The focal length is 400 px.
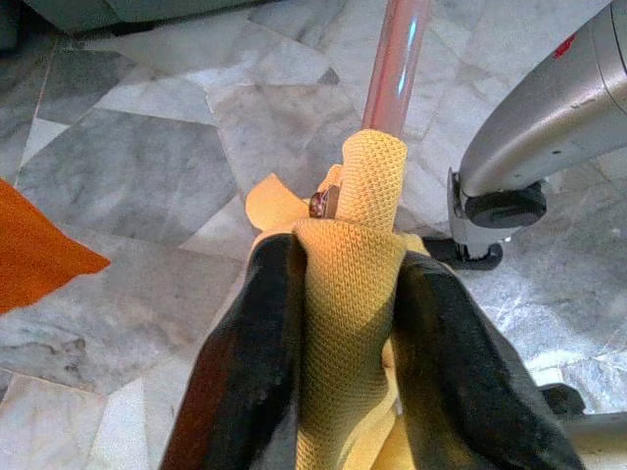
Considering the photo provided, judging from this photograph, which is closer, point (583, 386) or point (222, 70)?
point (583, 386)

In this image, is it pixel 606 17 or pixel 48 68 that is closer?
pixel 606 17

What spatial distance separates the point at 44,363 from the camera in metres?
0.77

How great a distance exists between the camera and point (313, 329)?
0.07 m

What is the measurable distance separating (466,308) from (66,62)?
50.29 inches

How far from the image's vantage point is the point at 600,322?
705 mm

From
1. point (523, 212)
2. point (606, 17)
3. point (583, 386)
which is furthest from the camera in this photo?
point (583, 386)

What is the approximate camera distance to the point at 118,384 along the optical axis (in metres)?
0.75

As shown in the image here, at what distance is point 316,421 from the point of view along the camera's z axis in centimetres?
7.5

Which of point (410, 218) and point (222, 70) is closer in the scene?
point (410, 218)

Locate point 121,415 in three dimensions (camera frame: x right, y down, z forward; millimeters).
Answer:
(-359, 335, 727)

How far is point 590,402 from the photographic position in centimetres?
65.8

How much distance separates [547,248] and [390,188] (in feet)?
2.66

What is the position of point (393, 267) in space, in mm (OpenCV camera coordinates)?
(15, 6, 76)

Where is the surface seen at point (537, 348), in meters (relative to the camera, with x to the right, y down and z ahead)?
(0.393, 0.202, 0.699)

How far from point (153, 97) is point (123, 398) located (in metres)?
0.69

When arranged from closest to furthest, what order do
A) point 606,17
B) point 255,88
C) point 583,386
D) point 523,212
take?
point 606,17 < point 523,212 < point 583,386 < point 255,88

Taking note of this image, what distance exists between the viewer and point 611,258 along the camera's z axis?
0.75 metres

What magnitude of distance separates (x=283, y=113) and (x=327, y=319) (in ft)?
3.01

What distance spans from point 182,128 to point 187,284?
0.38 meters

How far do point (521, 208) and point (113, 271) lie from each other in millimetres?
774

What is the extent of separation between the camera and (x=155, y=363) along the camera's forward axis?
0.76 metres

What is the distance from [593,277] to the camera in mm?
736
